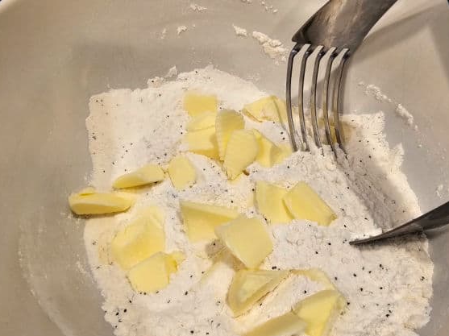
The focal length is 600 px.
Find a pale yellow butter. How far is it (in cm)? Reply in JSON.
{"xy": [99, 202], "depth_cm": 27.9}
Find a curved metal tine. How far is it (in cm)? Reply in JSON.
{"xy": [288, 94], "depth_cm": 31.0}
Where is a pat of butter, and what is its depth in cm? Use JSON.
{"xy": [275, 333], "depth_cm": 24.8}
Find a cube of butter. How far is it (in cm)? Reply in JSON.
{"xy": [320, 313], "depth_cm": 25.4}
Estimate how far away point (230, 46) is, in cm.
33.2
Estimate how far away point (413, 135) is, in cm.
30.7
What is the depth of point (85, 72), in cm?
29.8
